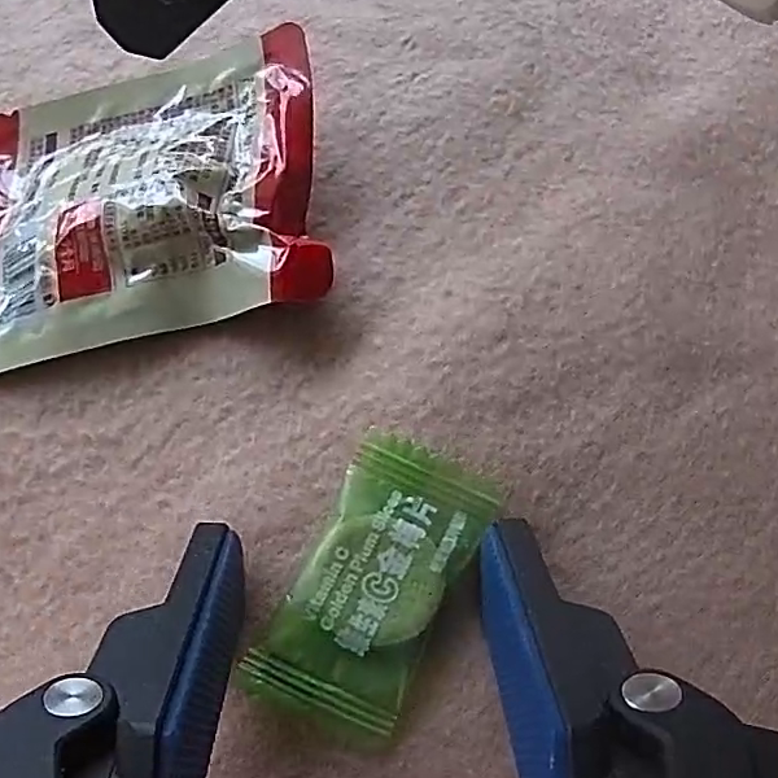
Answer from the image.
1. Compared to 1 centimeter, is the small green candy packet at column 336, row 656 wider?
Yes.
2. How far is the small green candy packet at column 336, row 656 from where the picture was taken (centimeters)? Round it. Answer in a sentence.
From the viewpoint of this photo, the small green candy packet at column 336, row 656 is 11 centimeters away.
